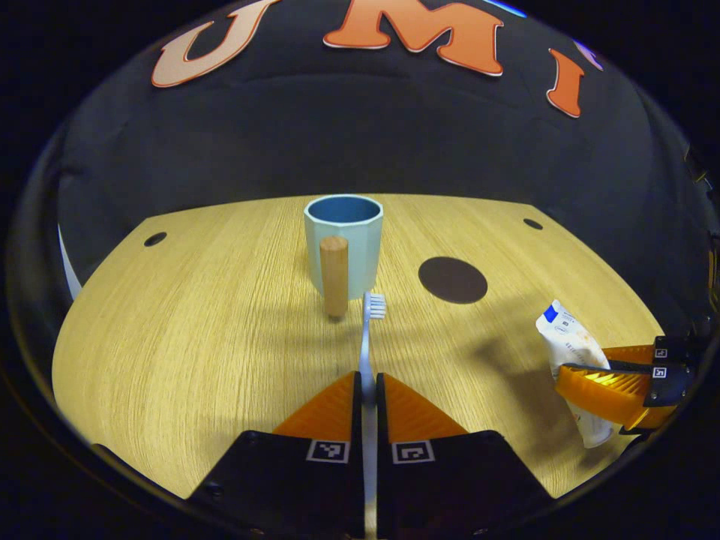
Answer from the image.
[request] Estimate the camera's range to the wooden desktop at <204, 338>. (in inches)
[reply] Approximately 9.6 in.
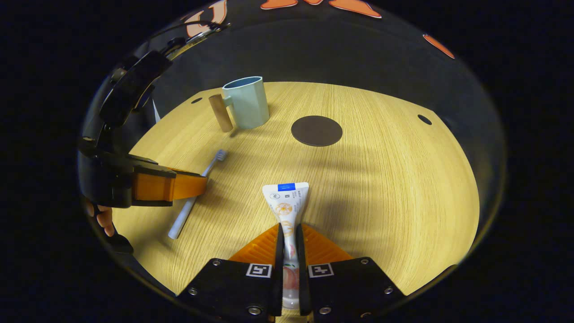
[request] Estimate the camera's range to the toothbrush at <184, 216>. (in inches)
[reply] Approximately 6.5 in.
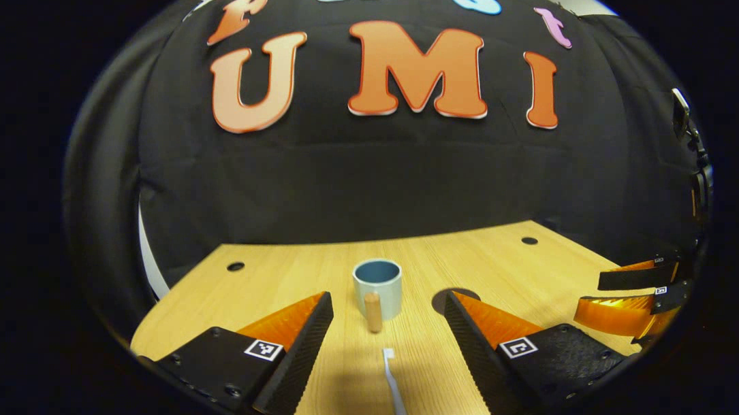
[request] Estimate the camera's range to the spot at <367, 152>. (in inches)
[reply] Approximately 20.8 in.
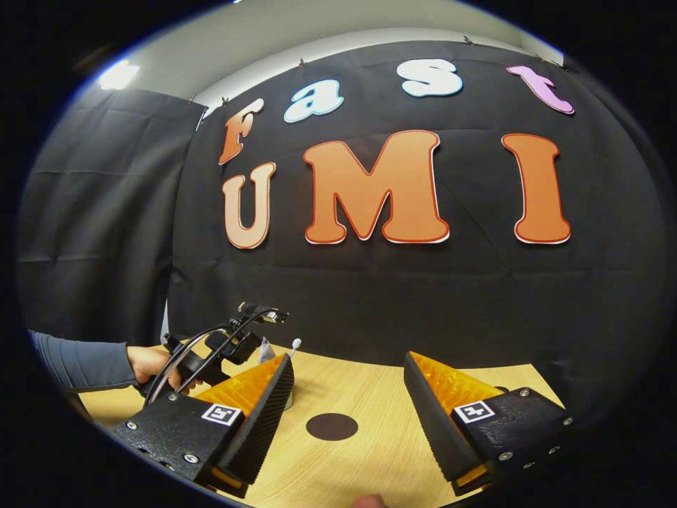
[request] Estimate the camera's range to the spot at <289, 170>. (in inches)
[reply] Approximately 24.5 in.
